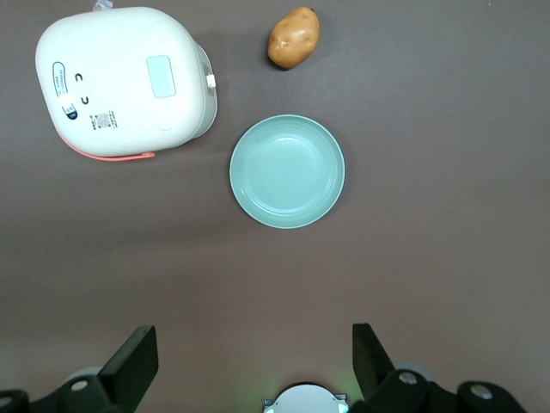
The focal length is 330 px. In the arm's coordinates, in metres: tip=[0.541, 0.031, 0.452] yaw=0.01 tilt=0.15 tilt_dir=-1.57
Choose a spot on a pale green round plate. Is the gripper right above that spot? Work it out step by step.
Pale green round plate: at (287, 171)
Spot straight below the gripper: (274, 168)
Error right in the picture ≈ 0.023 m
Error up in the picture ≈ -0.007 m
Picture right, in the arm's axes = (cos(yaw), sin(yaw)) = (cos(0.01), sin(0.01)) = (1.000, 0.010)
Picture up, in the arm's axes = (-sin(yaw), cos(yaw)) = (-0.010, 1.000)
Move = error right × picture right + error up × picture up = 0.023 × (1.000, 0.010) + (-0.007) × (-0.010, 1.000) = (0.023, -0.007) m
Goal = tip + move = (0.541, 0.031) + (0.023, -0.007) = (0.564, 0.024) m
Distance to move = √(0.023² + (-0.007)²) = 0.024 m
Lined up (within 0.02 m)? 0.024 ≥ 0.02, so no
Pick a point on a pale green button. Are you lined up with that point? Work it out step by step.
Pale green button: at (159, 66)
Spot straight below the gripper: (274, 168)
Error right in the picture ≈ -0.124 m
Error up in the picture ≈ 0.147 m
Picture right, in the arm's axes = (cos(yaw), sin(yaw)) = (cos(0.01), sin(0.01)) = (1.000, 0.010)
Picture up, in the arm's axes = (-sin(yaw), cos(yaw)) = (-0.010, 1.000)
Move = error right × picture right + error up × picture up = -0.124 × (1.000, 0.010) + 0.147 × (-0.010, 1.000) = (-0.125, 0.146) m
Goal = tip + move = (0.541, 0.031) + (-0.125, 0.146) = (0.416, 0.177) m
Distance to move = √((-0.125)² + 0.146²) = 0.192 m
Lined up (within 0.02 m)? 0.192 ≥ 0.02, so no
